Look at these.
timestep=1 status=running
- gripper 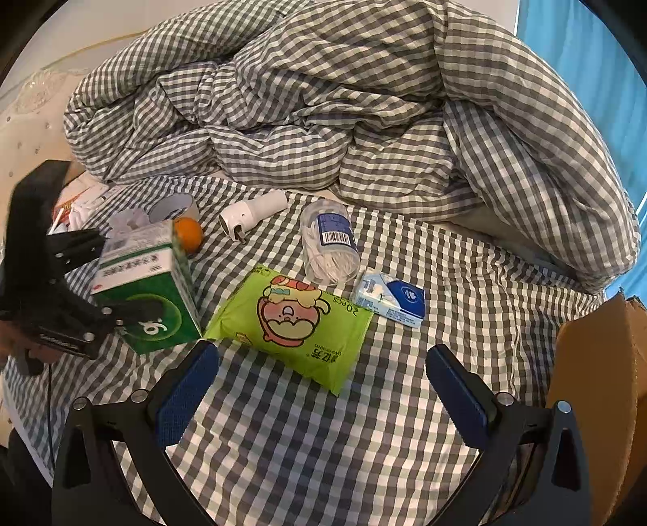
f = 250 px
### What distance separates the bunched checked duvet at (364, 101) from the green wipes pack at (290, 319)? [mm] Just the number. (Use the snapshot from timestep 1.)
283

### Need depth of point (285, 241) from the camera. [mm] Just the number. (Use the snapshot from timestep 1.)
324

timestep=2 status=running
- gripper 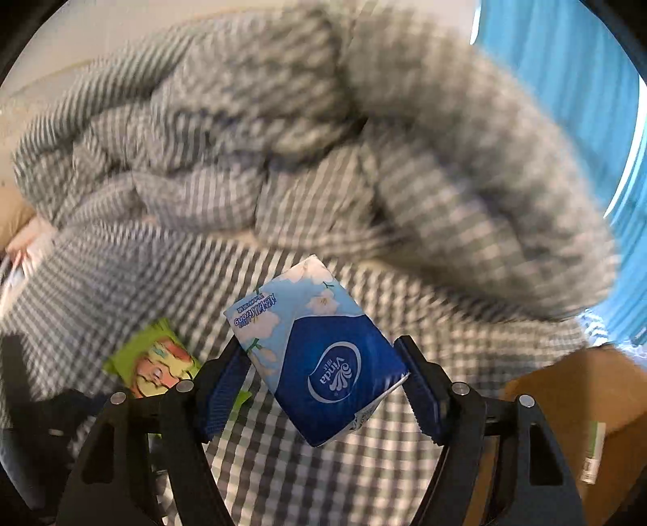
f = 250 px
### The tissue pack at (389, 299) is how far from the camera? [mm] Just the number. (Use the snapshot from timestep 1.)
236

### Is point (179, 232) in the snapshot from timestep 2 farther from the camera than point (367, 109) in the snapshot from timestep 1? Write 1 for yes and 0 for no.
1

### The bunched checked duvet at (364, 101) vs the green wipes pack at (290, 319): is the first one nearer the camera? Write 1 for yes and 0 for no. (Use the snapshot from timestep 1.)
0

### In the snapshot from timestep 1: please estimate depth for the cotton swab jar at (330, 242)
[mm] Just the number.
251

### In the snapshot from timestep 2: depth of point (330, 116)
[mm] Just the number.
263

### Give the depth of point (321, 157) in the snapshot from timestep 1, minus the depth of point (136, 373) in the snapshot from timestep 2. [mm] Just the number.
176

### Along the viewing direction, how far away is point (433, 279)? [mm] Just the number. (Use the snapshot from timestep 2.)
313

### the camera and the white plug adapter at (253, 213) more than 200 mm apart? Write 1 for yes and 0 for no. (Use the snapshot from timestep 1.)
1

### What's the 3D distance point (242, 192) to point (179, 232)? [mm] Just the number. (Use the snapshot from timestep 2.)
139

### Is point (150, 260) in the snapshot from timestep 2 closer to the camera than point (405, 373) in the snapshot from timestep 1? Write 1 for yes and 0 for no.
0

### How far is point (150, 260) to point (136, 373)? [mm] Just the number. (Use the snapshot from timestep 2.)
207

